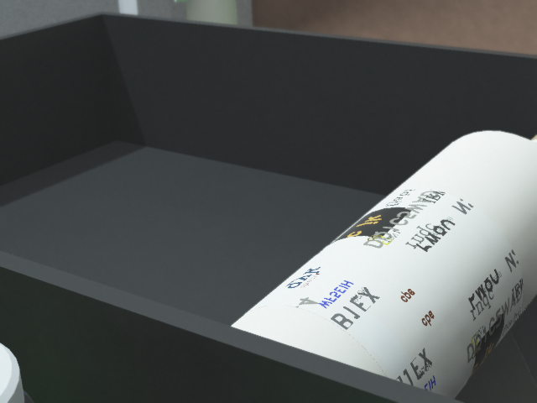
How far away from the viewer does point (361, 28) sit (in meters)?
4.399

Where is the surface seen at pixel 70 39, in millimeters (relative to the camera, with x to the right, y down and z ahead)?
(-170, -138, 820)

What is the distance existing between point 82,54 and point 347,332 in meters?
0.537

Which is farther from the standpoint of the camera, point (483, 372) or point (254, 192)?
point (254, 192)

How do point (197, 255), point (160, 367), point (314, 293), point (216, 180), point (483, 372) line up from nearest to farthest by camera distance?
point (160, 367)
point (314, 293)
point (483, 372)
point (197, 255)
point (216, 180)

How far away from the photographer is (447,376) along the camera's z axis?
0.393 m

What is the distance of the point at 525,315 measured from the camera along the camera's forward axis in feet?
1.791

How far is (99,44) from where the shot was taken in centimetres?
84.9

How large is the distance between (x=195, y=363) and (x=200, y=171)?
49.2cm

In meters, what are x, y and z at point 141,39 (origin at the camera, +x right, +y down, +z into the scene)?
(-0.109, -0.140, 0.826)

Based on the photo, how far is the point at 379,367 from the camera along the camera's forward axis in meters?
0.362

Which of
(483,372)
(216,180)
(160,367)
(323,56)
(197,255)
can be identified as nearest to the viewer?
(160,367)

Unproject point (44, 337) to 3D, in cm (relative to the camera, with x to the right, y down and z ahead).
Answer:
(-8.4, 5.1, 36.1)

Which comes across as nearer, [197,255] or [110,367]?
[110,367]

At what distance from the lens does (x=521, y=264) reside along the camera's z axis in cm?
44.7

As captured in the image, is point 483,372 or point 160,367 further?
point 483,372

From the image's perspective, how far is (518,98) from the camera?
637 mm

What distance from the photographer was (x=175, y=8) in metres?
4.485

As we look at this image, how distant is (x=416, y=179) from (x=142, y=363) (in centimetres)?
20.0

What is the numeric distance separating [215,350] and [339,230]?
37.2 cm

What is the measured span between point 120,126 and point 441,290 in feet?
1.742

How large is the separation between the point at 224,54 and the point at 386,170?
167 millimetres

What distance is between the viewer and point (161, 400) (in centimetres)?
33.0
